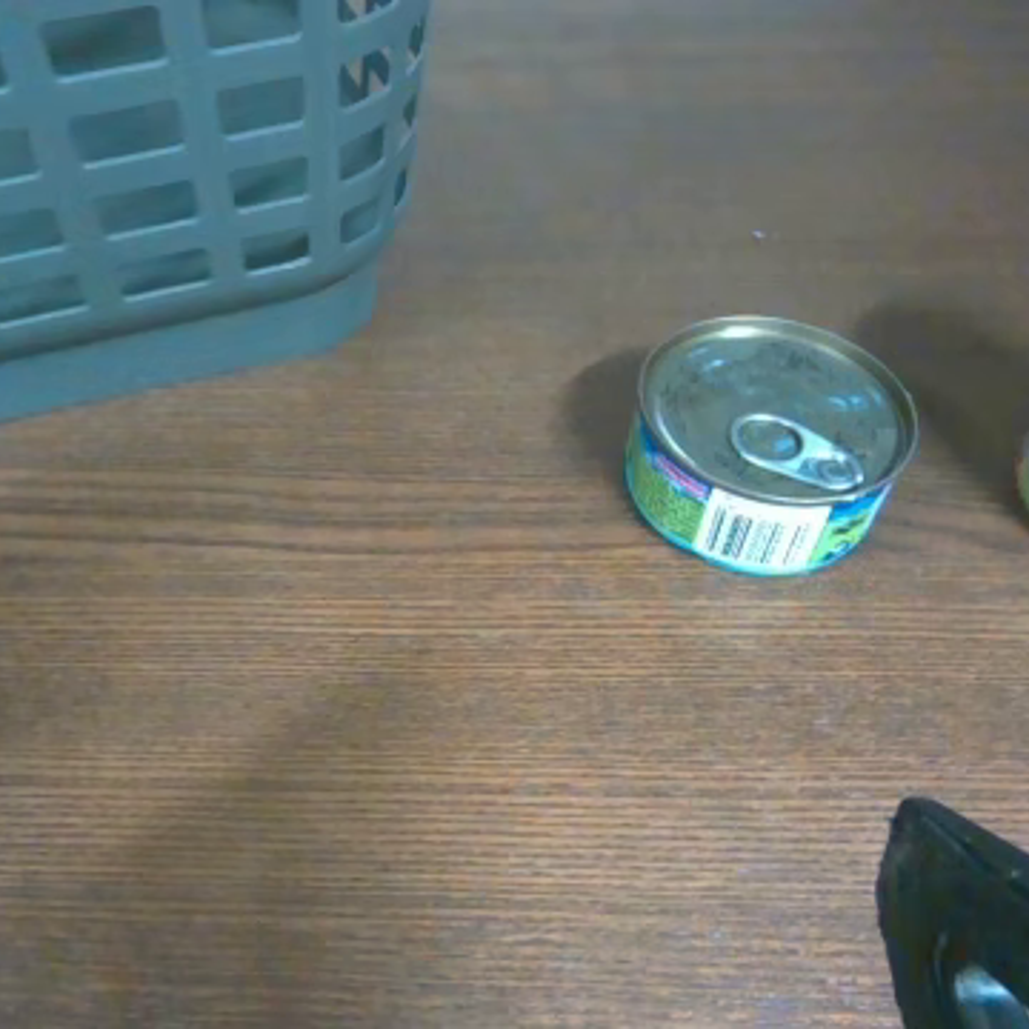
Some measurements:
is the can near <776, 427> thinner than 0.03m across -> no
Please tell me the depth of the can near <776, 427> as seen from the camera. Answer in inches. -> 10.1in or so.
